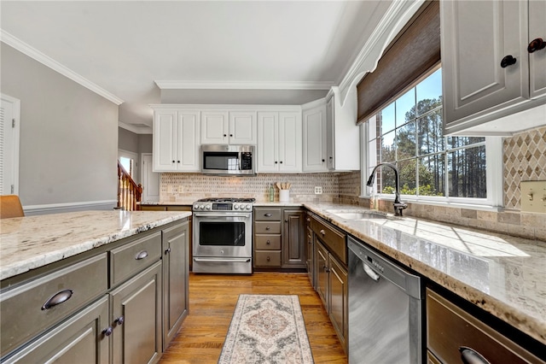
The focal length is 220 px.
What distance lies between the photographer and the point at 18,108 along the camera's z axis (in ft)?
8.28

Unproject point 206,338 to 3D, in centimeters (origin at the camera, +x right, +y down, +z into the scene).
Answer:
(-50, 118, 167)

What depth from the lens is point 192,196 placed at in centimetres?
358

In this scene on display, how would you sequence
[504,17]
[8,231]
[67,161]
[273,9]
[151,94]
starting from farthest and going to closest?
[151,94] → [67,161] → [273,9] → [8,231] → [504,17]

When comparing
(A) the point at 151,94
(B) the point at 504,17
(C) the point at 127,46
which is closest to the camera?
(B) the point at 504,17

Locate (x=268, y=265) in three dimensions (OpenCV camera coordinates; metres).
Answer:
(-0.06, 1.10, 2.93)

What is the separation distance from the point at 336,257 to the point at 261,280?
4.79 ft

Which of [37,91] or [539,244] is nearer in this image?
[539,244]

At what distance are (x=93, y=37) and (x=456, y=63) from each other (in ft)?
10.8

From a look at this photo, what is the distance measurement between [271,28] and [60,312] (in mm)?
2567

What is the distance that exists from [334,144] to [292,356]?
2.15 metres

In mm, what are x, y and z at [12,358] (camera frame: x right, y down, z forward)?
(-676, 457, 574)

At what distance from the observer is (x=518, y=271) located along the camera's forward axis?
601 mm

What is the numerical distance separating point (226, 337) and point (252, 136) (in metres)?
2.44

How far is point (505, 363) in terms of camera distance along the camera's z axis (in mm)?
451

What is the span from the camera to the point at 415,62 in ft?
5.05

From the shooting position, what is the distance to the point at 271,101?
11.5 ft

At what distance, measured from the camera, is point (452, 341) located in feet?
1.93

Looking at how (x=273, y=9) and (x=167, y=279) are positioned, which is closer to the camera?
(x=167, y=279)

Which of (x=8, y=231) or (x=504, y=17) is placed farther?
(x=8, y=231)

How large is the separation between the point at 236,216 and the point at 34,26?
2.90 metres

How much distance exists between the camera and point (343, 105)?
107 inches

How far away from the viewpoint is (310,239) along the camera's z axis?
257 centimetres
